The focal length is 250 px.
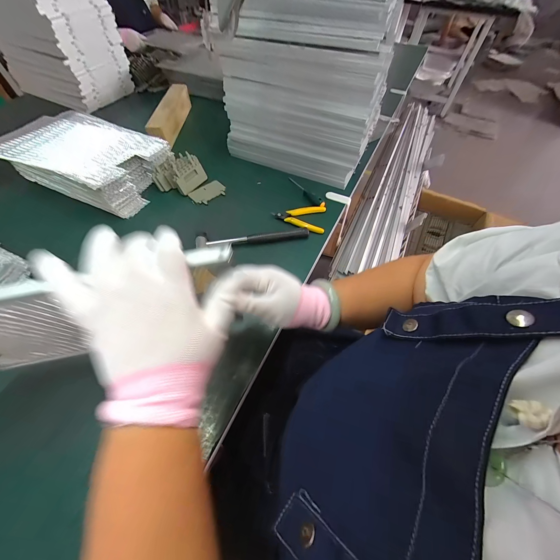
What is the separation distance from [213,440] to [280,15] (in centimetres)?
72.7

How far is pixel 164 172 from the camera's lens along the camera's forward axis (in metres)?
0.598

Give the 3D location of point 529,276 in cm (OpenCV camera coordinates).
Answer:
(18.9, -0.2, 19.0)

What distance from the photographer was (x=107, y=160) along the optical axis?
1.785 feet

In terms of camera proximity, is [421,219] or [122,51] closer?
[421,219]

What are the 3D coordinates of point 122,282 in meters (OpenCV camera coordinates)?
(-0.112, 0.002, 0.178)

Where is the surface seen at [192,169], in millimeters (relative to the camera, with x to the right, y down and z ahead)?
(-212, -269, 612)

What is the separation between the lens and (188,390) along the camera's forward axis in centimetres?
18.3

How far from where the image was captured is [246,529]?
1.221ft

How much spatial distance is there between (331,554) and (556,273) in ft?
0.784

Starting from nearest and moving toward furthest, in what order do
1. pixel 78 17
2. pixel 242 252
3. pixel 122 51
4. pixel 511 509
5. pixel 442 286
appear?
pixel 511 509
pixel 442 286
pixel 242 252
pixel 78 17
pixel 122 51

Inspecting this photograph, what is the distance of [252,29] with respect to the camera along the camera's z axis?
469mm

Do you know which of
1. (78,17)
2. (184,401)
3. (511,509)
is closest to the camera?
(511,509)

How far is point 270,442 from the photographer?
1.300 ft

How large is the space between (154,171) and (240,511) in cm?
68.8

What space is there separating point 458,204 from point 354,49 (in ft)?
2.399

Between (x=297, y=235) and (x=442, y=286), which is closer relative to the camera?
(x=442, y=286)

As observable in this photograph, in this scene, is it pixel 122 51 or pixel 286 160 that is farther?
pixel 122 51

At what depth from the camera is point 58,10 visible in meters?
0.672

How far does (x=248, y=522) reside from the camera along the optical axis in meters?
0.380

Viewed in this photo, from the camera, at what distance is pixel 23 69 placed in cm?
83.8

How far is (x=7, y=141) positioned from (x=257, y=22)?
60.6 centimetres

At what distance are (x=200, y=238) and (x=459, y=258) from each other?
0.433 meters
